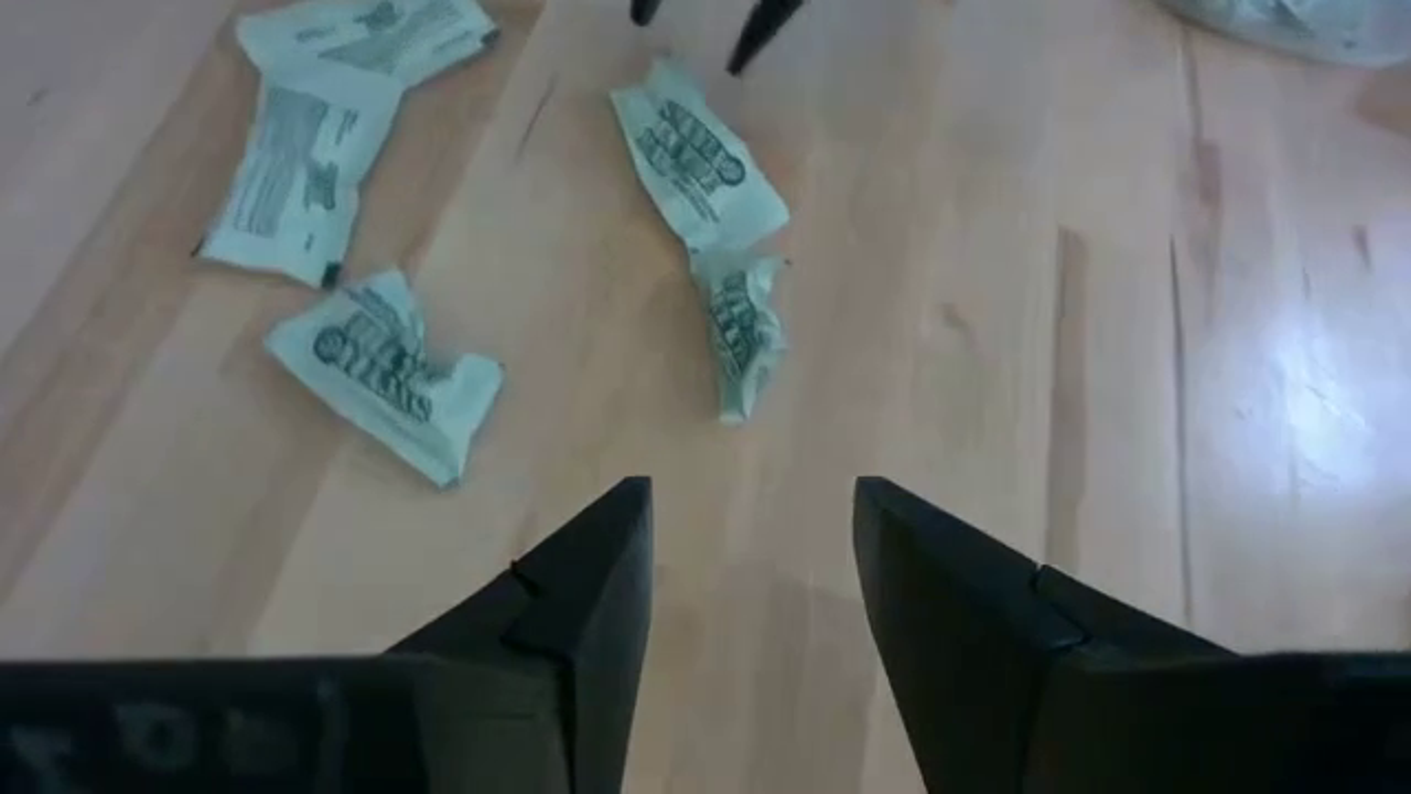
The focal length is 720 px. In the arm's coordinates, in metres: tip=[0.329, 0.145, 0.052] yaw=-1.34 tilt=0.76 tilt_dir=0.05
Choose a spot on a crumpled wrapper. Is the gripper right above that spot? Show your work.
Crumpled wrapper: pixel (739, 331)
Going straight down, the gripper lands at: (701, 573)
Gap right in the image ≈ 0.009 m
Gap up in the image ≈ 0.060 m
Image right, in the arm's axes = (cos(yaw), sin(yaw)) = (cos(-1.34), sin(-1.34)) = (0.229, -0.973)
Image up, in the arm's axes = (-sin(yaw), cos(yaw)) = (0.973, 0.229)
Move = gap right × image right + gap up × image up = 0.009 × (0.229, -0.973) + 0.060 × (0.973, 0.229) = (0.060, 0.005) m
New position = tip + move = (0.329, 0.145) + (0.060, 0.005) = (0.389, 0.150) m
Length of the move = √(0.060² + 0.005²) = 0.060 m
Lined up (within 0.02 m)? 0.060 ≥ 0.02, so no
